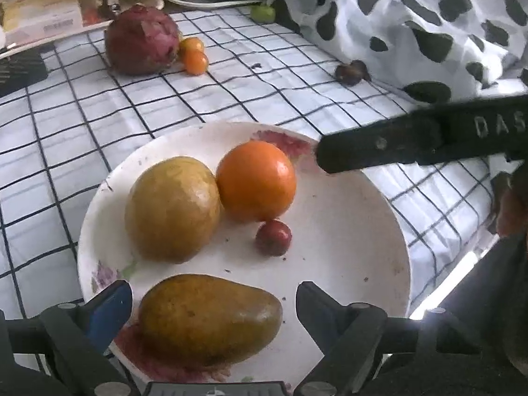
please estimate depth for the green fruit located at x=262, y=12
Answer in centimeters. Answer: The camera is 44.9 cm from the green fruit located at x=262, y=12.
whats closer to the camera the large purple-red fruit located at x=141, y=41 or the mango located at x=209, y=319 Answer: Should be the mango.
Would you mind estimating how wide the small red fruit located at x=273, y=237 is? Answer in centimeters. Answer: About 2.3 cm.
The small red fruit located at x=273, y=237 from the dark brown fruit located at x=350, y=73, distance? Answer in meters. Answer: Around 0.262 m, point to point.
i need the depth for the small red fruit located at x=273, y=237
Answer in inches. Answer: Maybe 8.5 in.
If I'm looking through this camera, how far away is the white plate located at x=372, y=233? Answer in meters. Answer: About 0.223 m.
